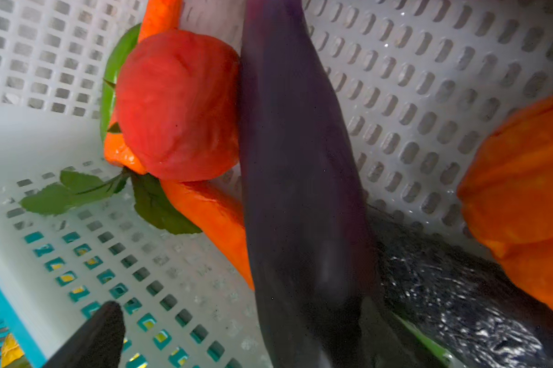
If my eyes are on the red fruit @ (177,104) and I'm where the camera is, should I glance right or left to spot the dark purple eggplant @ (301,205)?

Right.

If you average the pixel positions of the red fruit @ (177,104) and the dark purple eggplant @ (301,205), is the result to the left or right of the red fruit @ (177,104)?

Right.

